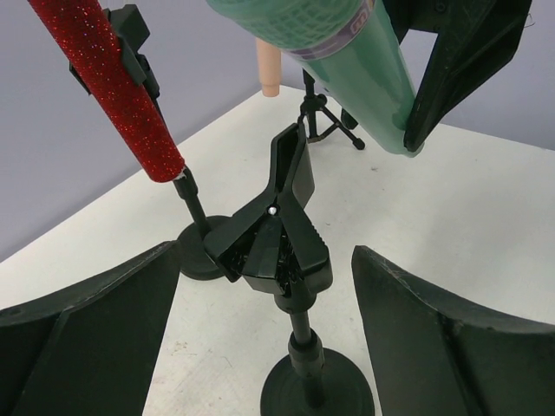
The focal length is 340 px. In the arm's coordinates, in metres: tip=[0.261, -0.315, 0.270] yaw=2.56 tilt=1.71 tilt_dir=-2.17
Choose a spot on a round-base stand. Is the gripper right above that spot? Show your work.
Round-base stand: pixel (348, 392)
Going straight down, the gripper lands at: (264, 251)
Error right in the picture ≈ 0.043 m
Error up in the picture ≈ 0.026 m (measured in the arm's xy plane; from this camera angle, the point appears below the landing spot)
Picture right, in the arm's axes = (cos(yaw), sin(yaw)) = (cos(2.56), sin(2.56)) = (-0.836, 0.549)
Picture up, in the arm's axes = (-sin(yaw), cos(yaw)) = (-0.549, -0.836)
Move = error right × picture right + error up × picture up = 0.043 × (-0.836, 0.549) + 0.026 × (-0.549, -0.836) = (-0.050, 0.002) m
New position = tip + move = (0.261, -0.315) + (-0.050, 0.002) = (0.211, -0.313) m
Length of the move = √((-0.050)² + 0.002²) = 0.050 m
Lined up (within 0.02 m)? 0.050 ≥ 0.02, so no
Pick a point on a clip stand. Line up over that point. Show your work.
Clip stand: pixel (269, 244)
Going straight down, the gripper lands at: (264, 251)
Error right in the picture ≈ 0.005 m
Error up in the picture ≈ -0.008 m (measured in the arm's xy plane; from this camera angle, the point appears above the landing spot)
Picture right, in the arm's axes = (cos(yaw), sin(yaw)) = (cos(2.56), sin(2.56)) = (-0.836, 0.549)
Picture up, in the arm's axes = (-sin(yaw), cos(yaw)) = (-0.549, -0.836)
Move = error right × picture right + error up × picture up = 0.005 × (-0.836, 0.549) + (-0.008) × (-0.549, -0.836) = (0.000, 0.009) m
New position = tip + move = (0.261, -0.315) + (0.000, 0.009) = (0.261, -0.306) m
Length of the move = √(0.000² + 0.009²) = 0.009 m
Lined up already (within 0.02 m)? 0.009 < 0.02, so yes
